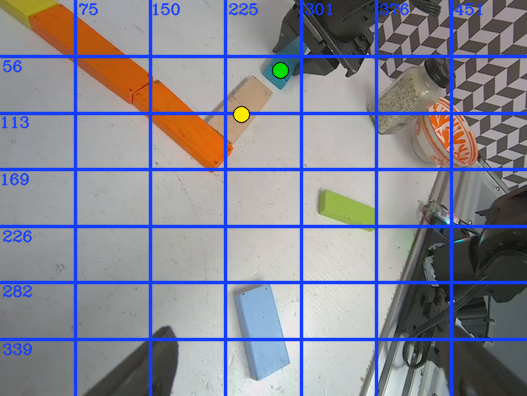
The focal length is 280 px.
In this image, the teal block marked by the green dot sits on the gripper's left.
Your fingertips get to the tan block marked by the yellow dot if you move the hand 54 millimetres to the left, 9 millimetres up and 219 millimetres forward.
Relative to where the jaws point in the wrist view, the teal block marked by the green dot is 40 millimetres up.
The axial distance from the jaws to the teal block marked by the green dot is 294 millimetres.
